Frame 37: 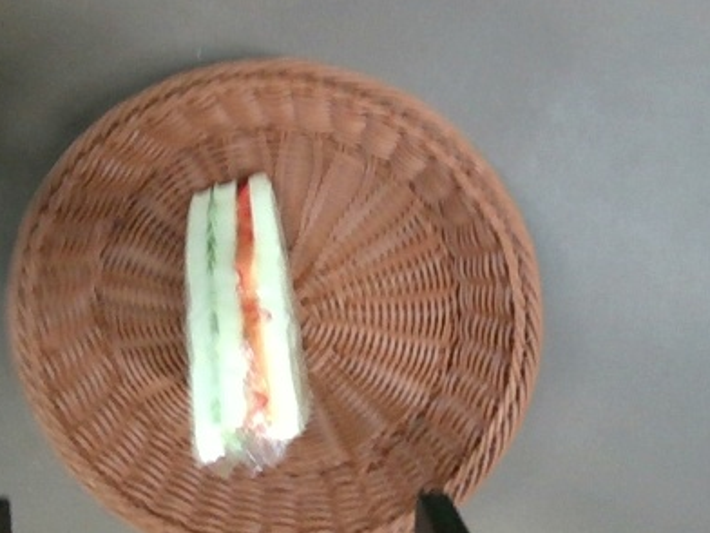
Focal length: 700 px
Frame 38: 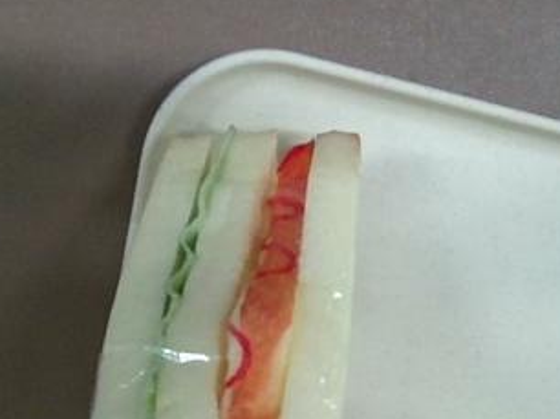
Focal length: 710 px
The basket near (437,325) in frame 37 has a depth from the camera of 43.2 cm.
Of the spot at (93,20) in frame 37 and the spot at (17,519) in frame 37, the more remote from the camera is the spot at (17,519) in frame 37.
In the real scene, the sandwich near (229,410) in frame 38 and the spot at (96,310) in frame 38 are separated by 10.0 cm, point to point.
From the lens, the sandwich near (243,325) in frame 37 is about 34.4 cm away.
